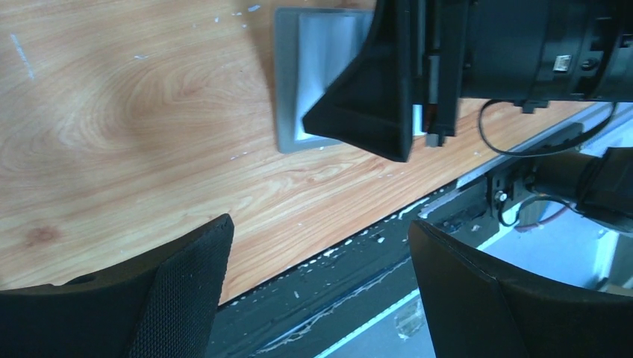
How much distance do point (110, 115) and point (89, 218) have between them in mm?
69

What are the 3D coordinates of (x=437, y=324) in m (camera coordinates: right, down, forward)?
(0.040, 0.050, 0.112)

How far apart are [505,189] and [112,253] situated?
43.4 cm

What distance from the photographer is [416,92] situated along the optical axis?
167 mm

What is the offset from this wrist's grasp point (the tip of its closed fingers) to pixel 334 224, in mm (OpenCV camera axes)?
(13, 22, 159)

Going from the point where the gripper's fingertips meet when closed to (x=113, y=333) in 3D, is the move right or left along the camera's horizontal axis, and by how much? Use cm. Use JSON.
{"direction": "left", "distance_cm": 4.2}

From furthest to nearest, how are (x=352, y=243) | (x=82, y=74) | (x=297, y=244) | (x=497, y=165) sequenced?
(x=497, y=165) > (x=352, y=243) > (x=297, y=244) > (x=82, y=74)

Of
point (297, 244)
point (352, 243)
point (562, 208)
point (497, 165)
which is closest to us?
point (297, 244)

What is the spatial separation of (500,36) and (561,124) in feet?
1.31

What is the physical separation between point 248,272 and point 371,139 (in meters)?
0.16

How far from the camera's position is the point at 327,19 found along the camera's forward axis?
0.24m

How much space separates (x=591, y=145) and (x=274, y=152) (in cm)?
52.4

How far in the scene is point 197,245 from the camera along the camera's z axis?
0.11 m

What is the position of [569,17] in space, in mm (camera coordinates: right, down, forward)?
(103, -68, 132)

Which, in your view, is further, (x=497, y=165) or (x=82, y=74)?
(x=497, y=165)

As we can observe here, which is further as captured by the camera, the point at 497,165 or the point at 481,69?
the point at 497,165

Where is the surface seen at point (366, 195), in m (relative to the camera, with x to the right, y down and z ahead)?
(0.044, 0.012, 0.316)

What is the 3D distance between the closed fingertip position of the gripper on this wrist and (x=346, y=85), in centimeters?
8.7

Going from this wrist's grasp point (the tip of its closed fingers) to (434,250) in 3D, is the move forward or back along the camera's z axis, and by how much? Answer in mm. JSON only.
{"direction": "back", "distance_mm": 34}

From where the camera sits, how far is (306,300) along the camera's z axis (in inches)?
12.66

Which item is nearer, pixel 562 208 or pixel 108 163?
pixel 108 163

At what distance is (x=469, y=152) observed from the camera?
371 millimetres

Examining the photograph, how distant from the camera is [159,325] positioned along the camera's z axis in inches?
3.24

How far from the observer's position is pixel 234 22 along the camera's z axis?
21.3 cm

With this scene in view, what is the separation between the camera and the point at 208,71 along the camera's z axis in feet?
0.71

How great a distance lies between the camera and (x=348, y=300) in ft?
1.13

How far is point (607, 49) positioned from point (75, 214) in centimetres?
29.5
